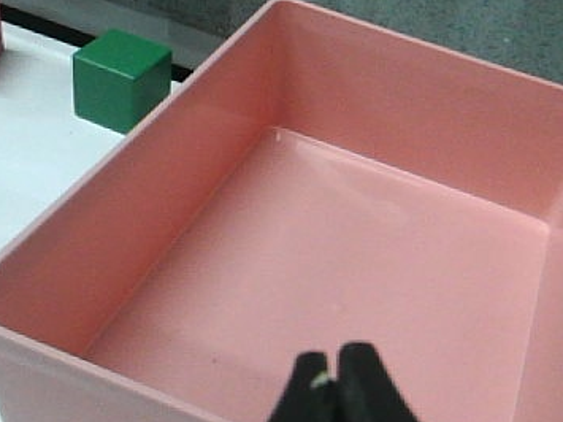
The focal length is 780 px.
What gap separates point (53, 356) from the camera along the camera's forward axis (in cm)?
28.7

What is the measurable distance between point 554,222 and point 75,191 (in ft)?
1.079

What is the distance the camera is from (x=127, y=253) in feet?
1.369

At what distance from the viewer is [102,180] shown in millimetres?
368

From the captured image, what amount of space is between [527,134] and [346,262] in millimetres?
150

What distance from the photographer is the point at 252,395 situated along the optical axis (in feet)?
1.317

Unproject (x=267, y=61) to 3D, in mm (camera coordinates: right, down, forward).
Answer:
(-10, -101, 525)

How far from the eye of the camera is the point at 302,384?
100 millimetres

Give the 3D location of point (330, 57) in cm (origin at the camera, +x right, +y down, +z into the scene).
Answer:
(3.3, -10.4, 52.7)

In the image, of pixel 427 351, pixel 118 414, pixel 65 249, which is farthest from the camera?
pixel 427 351

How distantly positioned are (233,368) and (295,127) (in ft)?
0.717

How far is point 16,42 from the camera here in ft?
2.025

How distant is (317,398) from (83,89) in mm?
480

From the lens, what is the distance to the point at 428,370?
42.8cm

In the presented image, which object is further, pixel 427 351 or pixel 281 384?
pixel 427 351

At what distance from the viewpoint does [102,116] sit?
0.550m

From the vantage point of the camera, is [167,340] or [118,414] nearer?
[118,414]

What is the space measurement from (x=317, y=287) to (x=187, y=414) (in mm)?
195

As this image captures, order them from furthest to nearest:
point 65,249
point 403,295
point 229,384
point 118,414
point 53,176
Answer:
point 53,176
point 403,295
point 229,384
point 65,249
point 118,414

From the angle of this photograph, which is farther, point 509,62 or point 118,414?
point 509,62

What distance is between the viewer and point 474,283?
48.5 centimetres

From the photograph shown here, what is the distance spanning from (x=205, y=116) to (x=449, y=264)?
0.590 feet

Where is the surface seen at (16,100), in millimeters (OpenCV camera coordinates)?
(-186, -78, 564)
